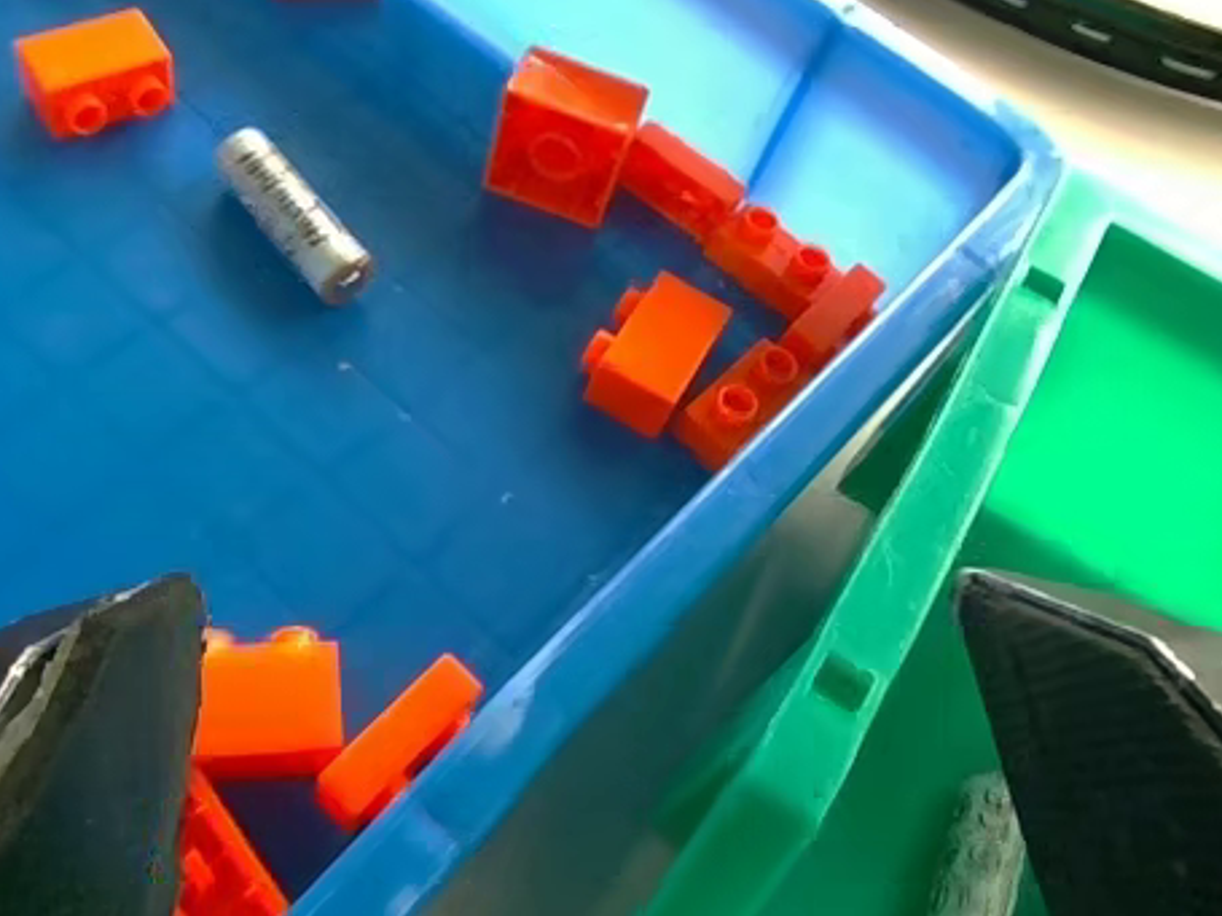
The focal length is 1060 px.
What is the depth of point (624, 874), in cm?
18.7
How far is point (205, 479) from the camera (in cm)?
21.4
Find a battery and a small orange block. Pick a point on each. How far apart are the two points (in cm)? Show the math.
Battery: at (275, 194), depth ≈ 23.7 cm
Small orange block: at (406, 737), depth ≈ 17.9 cm
Gap across the image ≈ 11.3 cm
Depth gap = 23.7 - 17.9 = 5.8 cm
Straight-line distance = √(gap across the image² + depth gap²) = √(11.3² + 5.8²) = 12.7 cm
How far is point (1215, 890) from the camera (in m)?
0.06
